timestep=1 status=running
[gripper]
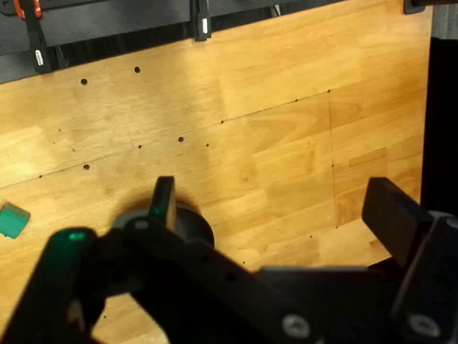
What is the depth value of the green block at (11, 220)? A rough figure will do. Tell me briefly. About 52cm.
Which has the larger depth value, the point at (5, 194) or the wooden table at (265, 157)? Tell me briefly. The wooden table at (265, 157) is the farther one.
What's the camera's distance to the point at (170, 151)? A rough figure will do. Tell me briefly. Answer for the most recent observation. Estimated at 59cm.
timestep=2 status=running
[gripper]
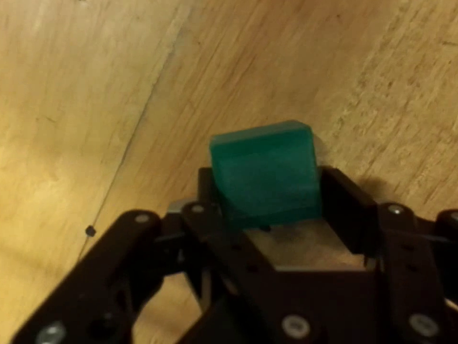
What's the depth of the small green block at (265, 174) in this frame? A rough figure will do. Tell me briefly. Depth: 14cm.
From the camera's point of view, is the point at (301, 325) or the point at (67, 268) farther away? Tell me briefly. That would be the point at (67, 268).
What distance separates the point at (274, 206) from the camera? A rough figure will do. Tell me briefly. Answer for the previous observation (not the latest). Depth: 69cm.
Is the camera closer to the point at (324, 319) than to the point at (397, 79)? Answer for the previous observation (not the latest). yes
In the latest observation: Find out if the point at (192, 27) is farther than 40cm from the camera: no
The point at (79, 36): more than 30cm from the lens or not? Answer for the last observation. no
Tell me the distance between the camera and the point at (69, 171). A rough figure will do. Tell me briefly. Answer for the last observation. Around 18cm.
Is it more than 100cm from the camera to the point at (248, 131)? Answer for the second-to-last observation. no
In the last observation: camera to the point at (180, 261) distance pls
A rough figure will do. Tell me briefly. The depth is 12cm.
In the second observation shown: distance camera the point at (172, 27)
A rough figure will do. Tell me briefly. Estimated at 16cm.
